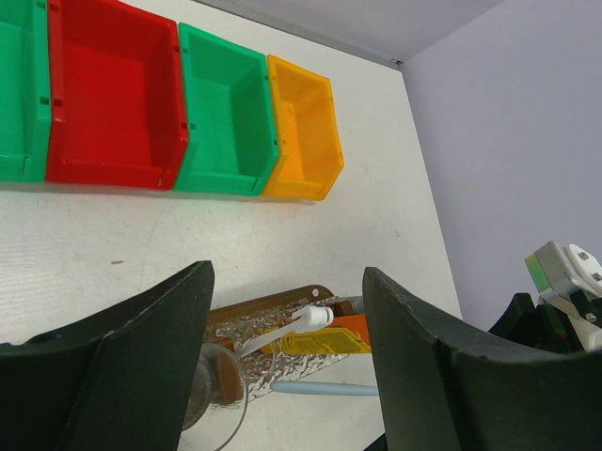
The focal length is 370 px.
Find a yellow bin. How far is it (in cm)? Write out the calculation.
Location: (310, 163)
Opposite edges: (302, 197), (307, 70)
Size in the image = √((307 - 302)² + (197 - 70)²) = 127 px
Physical size ≈ 18.1 cm
Depth = focal length · physical size / size in the image = 370 · 18.1 / 127 = 52.7 cm
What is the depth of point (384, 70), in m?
0.842
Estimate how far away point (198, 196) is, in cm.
46.6
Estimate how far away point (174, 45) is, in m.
0.393
